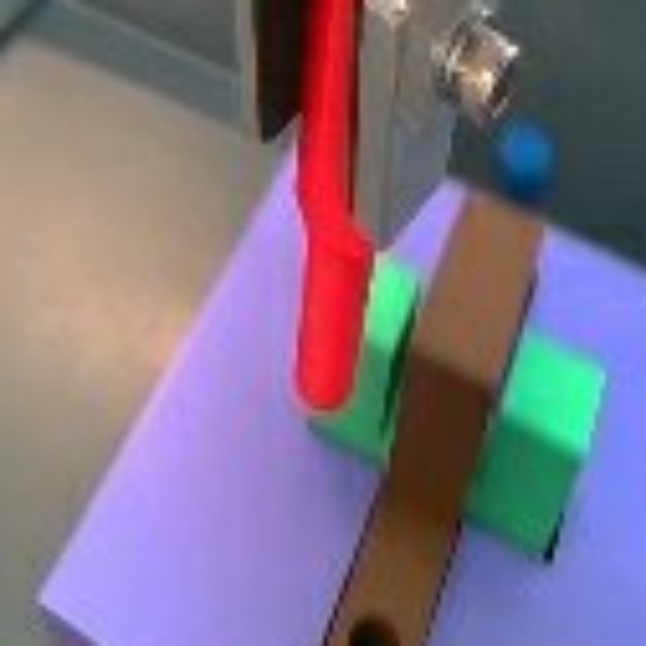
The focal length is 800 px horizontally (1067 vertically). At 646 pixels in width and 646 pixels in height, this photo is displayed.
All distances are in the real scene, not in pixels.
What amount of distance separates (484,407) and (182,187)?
0.861 feet

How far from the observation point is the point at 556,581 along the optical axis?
0.305 m

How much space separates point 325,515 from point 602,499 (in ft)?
0.364

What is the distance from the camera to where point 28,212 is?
0.450m

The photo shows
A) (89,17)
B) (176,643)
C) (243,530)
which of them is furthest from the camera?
(89,17)

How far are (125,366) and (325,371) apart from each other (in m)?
0.228

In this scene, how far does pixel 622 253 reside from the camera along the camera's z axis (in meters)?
0.462

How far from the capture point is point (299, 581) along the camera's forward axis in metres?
0.299

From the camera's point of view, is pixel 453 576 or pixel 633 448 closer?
pixel 453 576

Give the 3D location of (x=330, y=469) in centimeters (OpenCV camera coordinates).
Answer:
(0.3, 4.4, 32.2)

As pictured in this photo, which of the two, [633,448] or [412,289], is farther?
[633,448]

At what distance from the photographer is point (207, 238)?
449 millimetres

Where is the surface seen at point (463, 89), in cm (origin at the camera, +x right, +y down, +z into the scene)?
(2.0, -2.5, 11.6)

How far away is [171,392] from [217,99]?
0.214 m

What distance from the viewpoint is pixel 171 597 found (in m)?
0.292

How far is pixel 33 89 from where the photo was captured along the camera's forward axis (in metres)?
0.499

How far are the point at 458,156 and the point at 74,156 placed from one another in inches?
9.05

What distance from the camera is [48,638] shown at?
0.336 metres

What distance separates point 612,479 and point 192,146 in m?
0.282

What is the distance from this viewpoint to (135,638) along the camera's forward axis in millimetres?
284

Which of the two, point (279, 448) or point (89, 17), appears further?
point (89, 17)

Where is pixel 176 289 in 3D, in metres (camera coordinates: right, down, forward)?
(-0.079, -0.014, 0.430)

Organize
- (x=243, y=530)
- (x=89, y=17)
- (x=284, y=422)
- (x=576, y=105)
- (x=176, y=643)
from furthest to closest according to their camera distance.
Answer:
(x=89, y=17), (x=576, y=105), (x=284, y=422), (x=243, y=530), (x=176, y=643)
